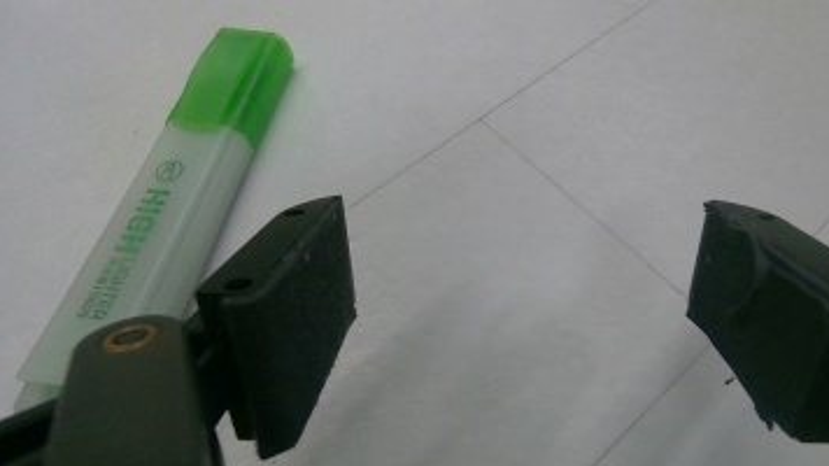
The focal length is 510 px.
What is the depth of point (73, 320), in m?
0.114
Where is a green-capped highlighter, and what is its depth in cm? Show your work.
Location: (145, 264)
Edge pixels: (120, 206), (206, 256)
Size in pixels = √((206 - 120)² + (256 - 206)²) = 99 px
Actual size ≈ 2.5 cm
Depth = focal length · actual size / size in pixels = 510 · 2.5 / 99 = 12.9 cm
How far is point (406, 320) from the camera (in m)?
0.129
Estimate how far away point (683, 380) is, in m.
0.121
